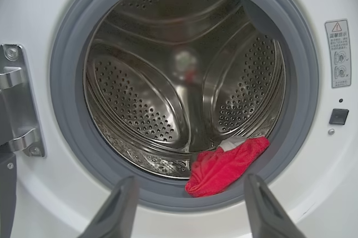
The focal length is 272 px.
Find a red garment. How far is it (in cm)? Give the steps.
Pixel: (225, 167)
Edge pixels: (187, 192), (251, 137)
Size in pixels = sqrt((251 - 187)^2 + (192 - 137)^2) = 84 px
Real size: about 14.2 cm
Depth = focal length * real size / size in pixels = 272 * 14.2 / 84 = 46.0 cm
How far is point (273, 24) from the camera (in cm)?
32.7
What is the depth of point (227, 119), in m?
0.740
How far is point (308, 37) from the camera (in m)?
0.317
